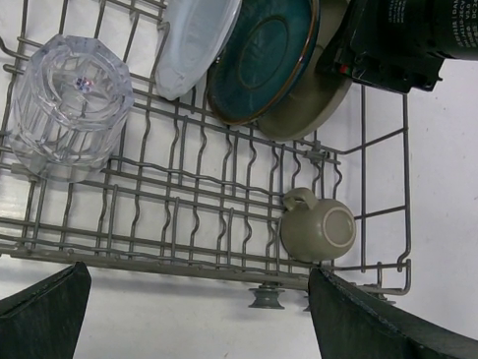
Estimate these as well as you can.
Question: The mug seen at (318, 228) — how far ahead of the fingertips along the approach axis? In cm, please. Just the number.
Answer: 15.4

Question: Approach-axis distance from fingertips to the plate seen at (268, 51), please. In cm, please. Just the number.
Answer: 24.6

Question: What's the remaining forward stroke to the rack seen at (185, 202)? In cm, please. Just the number.
Answer: 17.2

Question: Exercise: find the lateral displacement from the fingertips to the rack. In cm, please. Just the number. Use signs: + is right.
Answer: -2.3

